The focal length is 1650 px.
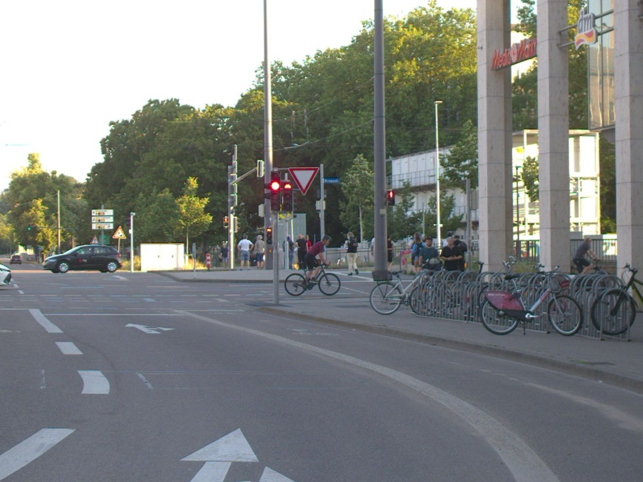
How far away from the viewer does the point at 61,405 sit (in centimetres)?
1405

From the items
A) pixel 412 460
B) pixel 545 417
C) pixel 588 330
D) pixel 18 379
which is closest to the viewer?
pixel 412 460

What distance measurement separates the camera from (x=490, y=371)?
18.9 meters

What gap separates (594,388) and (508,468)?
649 centimetres

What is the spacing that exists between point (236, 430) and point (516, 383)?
5.73m

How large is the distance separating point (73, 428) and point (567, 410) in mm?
4481

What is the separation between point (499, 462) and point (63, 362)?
9540 mm

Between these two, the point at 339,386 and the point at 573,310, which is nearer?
the point at 339,386

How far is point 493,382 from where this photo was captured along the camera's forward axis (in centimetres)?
1740

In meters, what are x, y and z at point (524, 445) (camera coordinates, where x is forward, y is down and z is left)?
(11.65, 1.43, -1.43)

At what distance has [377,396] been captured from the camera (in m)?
15.3

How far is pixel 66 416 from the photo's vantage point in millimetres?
13145

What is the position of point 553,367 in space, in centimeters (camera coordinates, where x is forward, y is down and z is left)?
(1993, 151, -280)

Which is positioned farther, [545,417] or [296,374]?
[296,374]

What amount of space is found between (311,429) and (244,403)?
82.5 inches

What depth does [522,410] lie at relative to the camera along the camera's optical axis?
47.0ft

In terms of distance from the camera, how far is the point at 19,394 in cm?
1487

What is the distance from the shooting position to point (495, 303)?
2620 cm

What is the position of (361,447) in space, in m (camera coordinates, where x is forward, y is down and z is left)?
(11.36, 1.41, -0.28)

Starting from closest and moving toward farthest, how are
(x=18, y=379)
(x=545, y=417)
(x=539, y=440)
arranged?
(x=539, y=440) < (x=545, y=417) < (x=18, y=379)

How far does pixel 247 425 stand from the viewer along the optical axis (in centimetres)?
1267

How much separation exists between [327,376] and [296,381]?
0.88m

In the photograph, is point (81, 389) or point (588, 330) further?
point (588, 330)
